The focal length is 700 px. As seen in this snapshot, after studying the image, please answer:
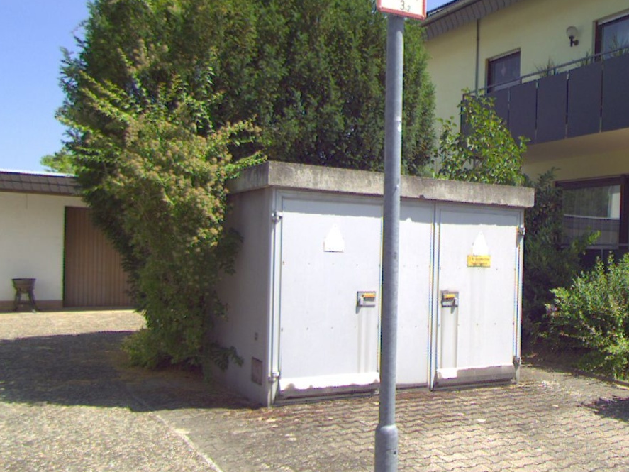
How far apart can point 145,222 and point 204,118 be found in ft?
4.01

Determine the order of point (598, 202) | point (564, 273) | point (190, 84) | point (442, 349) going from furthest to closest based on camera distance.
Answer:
1. point (598, 202)
2. point (564, 273)
3. point (190, 84)
4. point (442, 349)

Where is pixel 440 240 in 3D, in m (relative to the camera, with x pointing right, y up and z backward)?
(1.28, -0.05, -6.96)

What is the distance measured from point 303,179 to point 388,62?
316 centimetres

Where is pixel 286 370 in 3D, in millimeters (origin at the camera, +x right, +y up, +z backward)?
(-241, -1153, -6283)

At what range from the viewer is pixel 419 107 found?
31.9 ft

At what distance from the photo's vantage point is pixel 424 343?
6.90 meters

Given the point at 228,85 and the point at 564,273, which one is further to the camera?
the point at 564,273

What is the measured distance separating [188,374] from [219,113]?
2.78 metres

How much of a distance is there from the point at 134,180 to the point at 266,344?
197 cm

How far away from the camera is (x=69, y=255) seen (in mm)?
16338

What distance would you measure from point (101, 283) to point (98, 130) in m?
9.21

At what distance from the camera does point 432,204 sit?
6924 mm

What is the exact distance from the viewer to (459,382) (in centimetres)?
699

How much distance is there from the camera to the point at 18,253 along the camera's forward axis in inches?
616

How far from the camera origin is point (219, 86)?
25.3 feet

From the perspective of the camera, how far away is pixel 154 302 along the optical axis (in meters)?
7.65

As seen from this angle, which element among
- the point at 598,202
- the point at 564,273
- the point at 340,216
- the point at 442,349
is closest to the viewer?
the point at 340,216

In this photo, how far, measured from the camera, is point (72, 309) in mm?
15010

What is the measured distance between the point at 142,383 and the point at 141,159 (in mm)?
2176

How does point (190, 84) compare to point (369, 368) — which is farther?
point (190, 84)

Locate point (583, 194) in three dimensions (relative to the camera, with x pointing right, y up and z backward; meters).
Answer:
(5.20, 0.79, -12.94)
